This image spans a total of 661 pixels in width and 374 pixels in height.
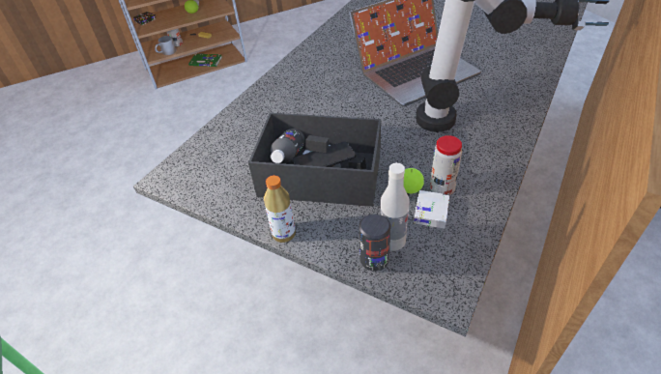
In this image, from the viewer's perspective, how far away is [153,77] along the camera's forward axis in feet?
8.696

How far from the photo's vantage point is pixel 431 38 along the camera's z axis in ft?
5.377

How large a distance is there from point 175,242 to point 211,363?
56.1 centimetres

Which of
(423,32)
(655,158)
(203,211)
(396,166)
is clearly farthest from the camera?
(423,32)

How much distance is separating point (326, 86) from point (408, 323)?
2.793ft

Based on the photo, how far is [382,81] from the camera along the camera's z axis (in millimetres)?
1516

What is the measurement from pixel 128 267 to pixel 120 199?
393mm

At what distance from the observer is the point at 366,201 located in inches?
44.92

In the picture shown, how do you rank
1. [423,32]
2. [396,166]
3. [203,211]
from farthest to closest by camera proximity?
1. [423,32]
2. [203,211]
3. [396,166]

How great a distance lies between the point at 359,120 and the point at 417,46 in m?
0.576

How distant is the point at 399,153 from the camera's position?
4.211 feet

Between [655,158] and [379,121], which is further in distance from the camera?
[379,121]

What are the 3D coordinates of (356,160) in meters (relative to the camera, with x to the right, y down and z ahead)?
(0.067, -0.068, 1.202)

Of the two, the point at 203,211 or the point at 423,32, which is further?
the point at 423,32

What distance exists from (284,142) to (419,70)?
0.636 metres

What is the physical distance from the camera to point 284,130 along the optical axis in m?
1.279

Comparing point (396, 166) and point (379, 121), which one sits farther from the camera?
point (379, 121)

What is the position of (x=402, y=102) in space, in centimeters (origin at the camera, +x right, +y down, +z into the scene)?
(22.4, -26.2, 142.7)

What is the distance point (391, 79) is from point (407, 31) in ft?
0.673

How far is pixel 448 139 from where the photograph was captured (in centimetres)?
107.8

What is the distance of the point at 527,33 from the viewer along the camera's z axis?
171.3cm

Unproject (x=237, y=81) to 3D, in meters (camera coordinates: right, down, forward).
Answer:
(-0.541, -0.615, 2.713)

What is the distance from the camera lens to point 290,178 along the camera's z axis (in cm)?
112.6
